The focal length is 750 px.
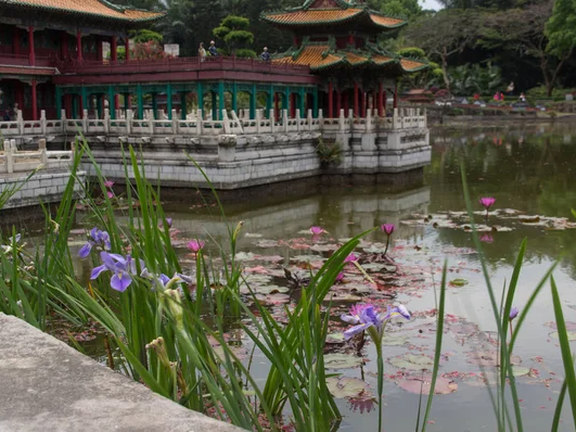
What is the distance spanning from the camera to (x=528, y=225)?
13.1m

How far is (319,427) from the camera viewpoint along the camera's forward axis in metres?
3.07

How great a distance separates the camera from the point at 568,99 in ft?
174

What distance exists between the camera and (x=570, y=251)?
10826 millimetres

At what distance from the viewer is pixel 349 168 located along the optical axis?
20723mm

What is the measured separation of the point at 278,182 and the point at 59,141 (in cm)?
616

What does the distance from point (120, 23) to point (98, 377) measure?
72.4 feet

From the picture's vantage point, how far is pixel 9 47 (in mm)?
21539

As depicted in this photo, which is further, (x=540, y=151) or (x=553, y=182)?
(x=540, y=151)

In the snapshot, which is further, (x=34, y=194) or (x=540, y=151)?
(x=540, y=151)

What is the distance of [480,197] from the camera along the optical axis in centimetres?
1700

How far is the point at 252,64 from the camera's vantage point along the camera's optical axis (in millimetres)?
19288

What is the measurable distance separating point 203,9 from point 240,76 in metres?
31.9

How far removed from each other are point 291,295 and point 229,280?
386 centimetres

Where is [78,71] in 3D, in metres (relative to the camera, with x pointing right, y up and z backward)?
(-5.91, 4.09, -21.14)

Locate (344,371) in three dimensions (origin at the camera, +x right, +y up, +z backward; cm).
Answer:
(45, -123, -595)

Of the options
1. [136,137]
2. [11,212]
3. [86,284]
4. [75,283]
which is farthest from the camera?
[136,137]

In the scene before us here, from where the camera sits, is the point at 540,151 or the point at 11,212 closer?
the point at 11,212

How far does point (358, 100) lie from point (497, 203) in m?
8.53

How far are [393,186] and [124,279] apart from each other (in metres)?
17.4

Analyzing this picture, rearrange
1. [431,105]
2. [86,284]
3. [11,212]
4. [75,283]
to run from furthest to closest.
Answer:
[431,105] → [11,212] → [86,284] → [75,283]

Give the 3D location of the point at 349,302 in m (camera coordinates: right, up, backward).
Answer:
(0.66, -0.92, -8.02)

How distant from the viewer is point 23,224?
40.5 ft
